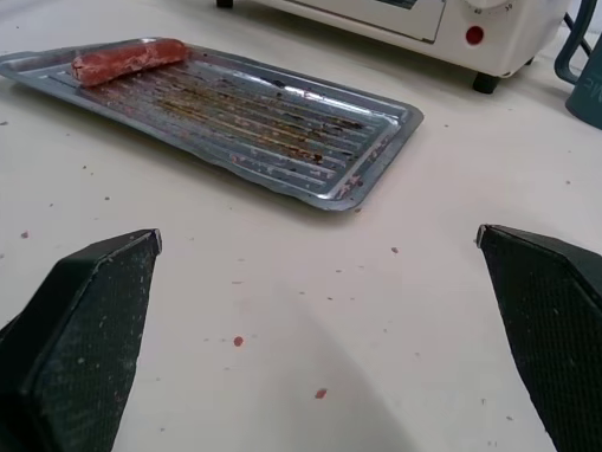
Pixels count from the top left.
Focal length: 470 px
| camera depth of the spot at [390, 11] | 35.9 centimetres. |
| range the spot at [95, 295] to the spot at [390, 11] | 35.4 centimetres. |
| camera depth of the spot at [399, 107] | 29.3 centimetres. |
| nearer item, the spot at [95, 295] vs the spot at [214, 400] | The spot at [95, 295]. |
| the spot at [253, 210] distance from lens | 19.7 centimetres. |
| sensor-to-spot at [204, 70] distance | 32.4 centimetres. |
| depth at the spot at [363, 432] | 12.2 centimetres. |
